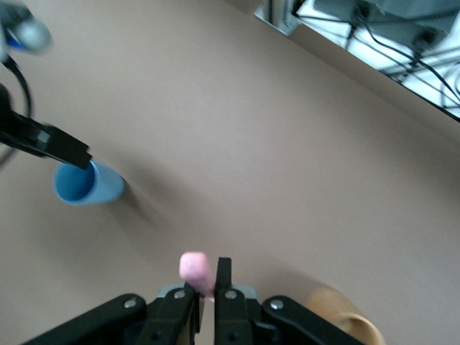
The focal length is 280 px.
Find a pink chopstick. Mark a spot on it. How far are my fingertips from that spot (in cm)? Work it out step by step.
Where the fingertips would meet: pixel (213, 274), depth ~ 16.4 cm
Pink chopstick: pixel (195, 272), depth ~ 12.3 cm
Ahead = object depth - fingertip depth = 12.3 - 16.4 = -4.1 cm
Right of the fingertips ~ -0.5 cm
Down from the fingertips ~ -1.6 cm
Straight-line distance = sqrt(ahead**2 + right**2 + down**2) = sqrt((-4.1)**2 + (-0.5)**2 + (-1.6)**2) = 4.4 cm
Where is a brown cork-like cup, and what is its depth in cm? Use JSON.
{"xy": [345, 316], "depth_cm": 35.0}
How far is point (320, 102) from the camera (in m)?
0.507
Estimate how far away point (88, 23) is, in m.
0.596
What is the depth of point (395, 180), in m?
0.473
